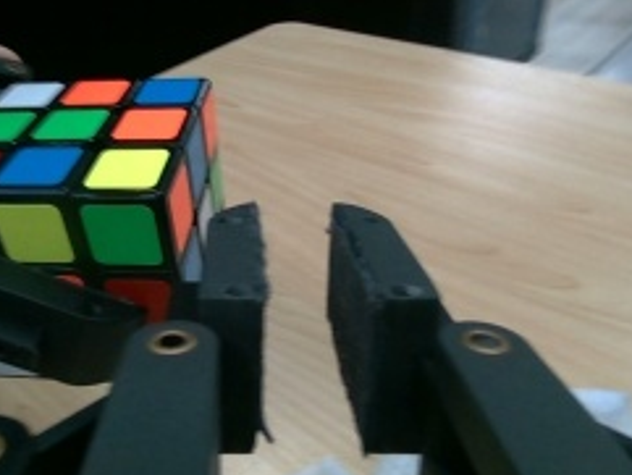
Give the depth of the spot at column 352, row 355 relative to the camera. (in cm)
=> 8.7
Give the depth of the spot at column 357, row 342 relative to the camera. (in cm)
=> 8.3
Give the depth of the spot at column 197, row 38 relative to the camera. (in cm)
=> 133.4
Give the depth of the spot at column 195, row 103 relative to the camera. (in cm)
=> 13.4
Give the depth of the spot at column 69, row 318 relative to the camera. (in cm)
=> 10.8
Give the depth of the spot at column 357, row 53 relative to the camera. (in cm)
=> 55.6
